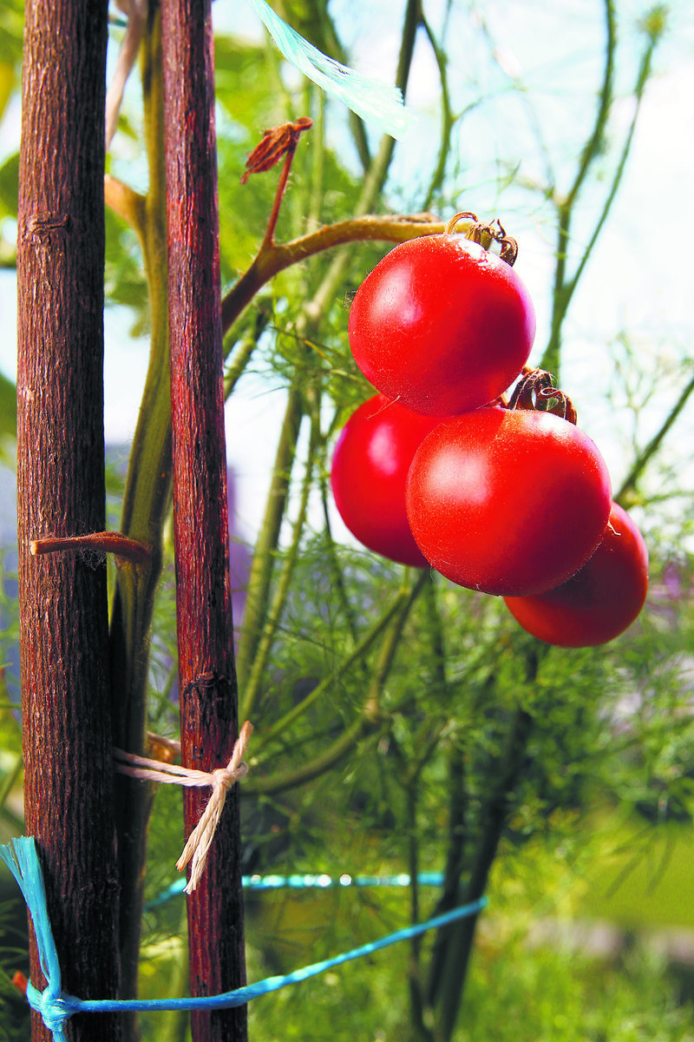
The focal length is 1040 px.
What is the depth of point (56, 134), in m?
0.282
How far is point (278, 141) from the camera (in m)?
0.289
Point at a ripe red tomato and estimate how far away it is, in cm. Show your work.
Position in the image: (507, 499)
Edge pixels: (407, 495), (609, 504)
Apparent span = √((609 - 407)² + (504 - 495)²) = 202 px
True span ≈ 4.7 cm
Depth = focal length × true span / apparent span = 1040 × 4.7 / 202 = 24.2 cm
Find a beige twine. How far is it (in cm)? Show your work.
Position in the image: (191, 781)
Edge pixels: (186, 768), (197, 885)
Apparent span = √((197 - 186)² + (885 - 768)²) = 118 px
True span ≈ 3.1 cm
Depth = focal length × true span / apparent span = 1040 × 3.1 / 118 = 27.3 cm
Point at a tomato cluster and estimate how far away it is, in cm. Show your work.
Position in the image: (481, 445)
Edge pixels: (387, 254), (578, 645)
Apparent span = √((578 - 387)² + (645 - 254)²) = 435 px
True span ≈ 10.3 cm
Depth = focal length × true span / apparent span = 1040 × 10.3 / 435 = 24.6 cm
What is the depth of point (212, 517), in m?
0.280
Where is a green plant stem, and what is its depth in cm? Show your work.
Position in the image: (140, 523)
Edge pixels: (125, 990), (154, 20)
Apparent span = √((154 - 125)² + (990 - 20)²) = 970 px
True span ≈ 27.3 cm
Depth = focal length × true span / apparent span = 1040 × 27.3 / 970 = 29.3 cm
